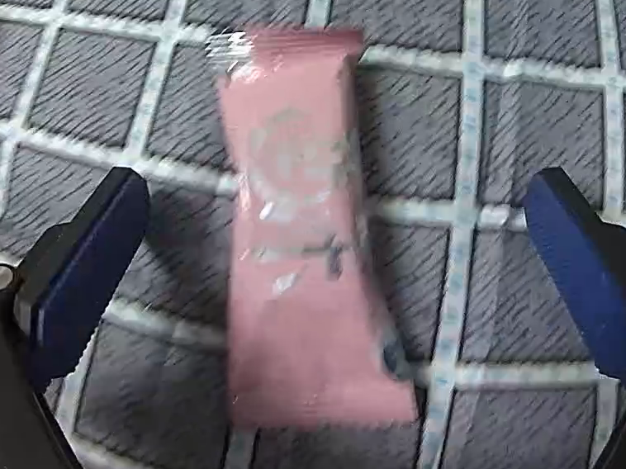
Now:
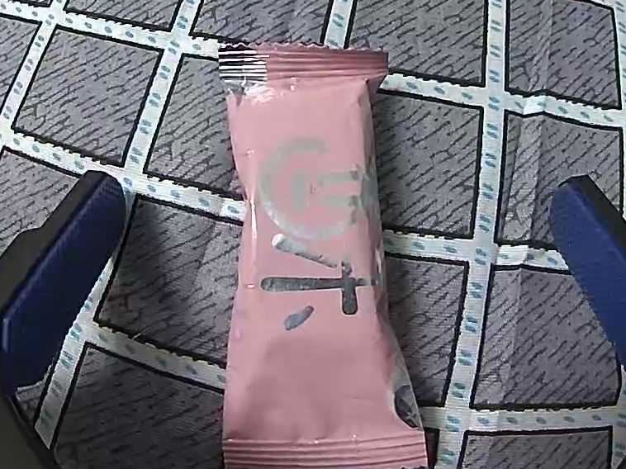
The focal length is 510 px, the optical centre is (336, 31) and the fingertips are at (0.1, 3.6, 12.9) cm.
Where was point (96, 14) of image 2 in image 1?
[96, 11]
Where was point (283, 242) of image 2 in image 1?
[272, 212]
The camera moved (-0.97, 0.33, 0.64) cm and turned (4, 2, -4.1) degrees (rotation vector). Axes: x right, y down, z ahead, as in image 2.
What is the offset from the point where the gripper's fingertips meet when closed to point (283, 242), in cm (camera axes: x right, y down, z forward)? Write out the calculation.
In image 1: (272, 212)
Lens distortion: large, but it has little effect on this depth
Without the rotation = (272, 212) rotated by (-4, -2, 4.1) degrees = (237, 248)
Disparity in x = 237 - 283 = -46 px
Pixels from centre = 237 - 336 = -99 px
Depth = (focal length * move right - pixels from centre * move ahead) / disparity = (510 * (-0.97) - (-99) * 0.64) / (-46) = (-494.7 - (-63.36)) / (-46) = -431.34 / (-46) = 9.4 cm
Right of the camera ~ -1.0 cm
Down from the camera ~ 4.1 cm
From the fingertips = (right, down, depth) - fingertips = (-1.0, 4.1, 9.4) - (0.1, 3.6, 12.9) = (-1.1, 0.5, -3.5) cm
Between the fingers? maybe
